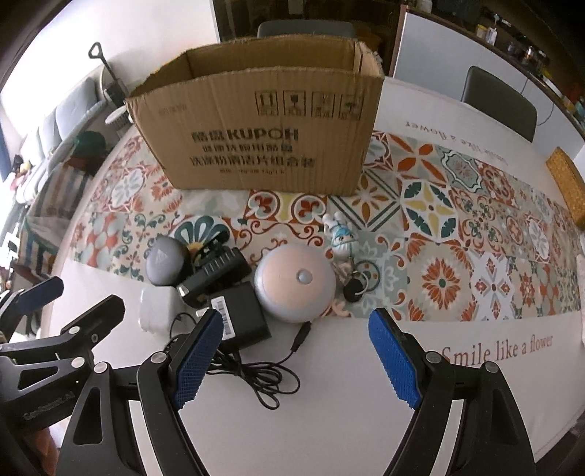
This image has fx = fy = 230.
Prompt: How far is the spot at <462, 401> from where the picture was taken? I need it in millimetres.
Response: 151 mm from the camera.

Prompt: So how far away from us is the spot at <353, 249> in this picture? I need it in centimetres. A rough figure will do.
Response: Roughly 20 cm.

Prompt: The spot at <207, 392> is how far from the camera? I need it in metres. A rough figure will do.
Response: The spot at <207, 392> sits about 0.17 m away.

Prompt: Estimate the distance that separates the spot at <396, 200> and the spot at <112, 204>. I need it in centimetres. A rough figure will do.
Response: Roughly 42 cm in a straight line.

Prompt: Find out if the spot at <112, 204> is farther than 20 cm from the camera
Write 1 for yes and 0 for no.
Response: 1

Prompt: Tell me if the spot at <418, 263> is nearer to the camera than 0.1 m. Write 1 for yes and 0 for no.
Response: 0

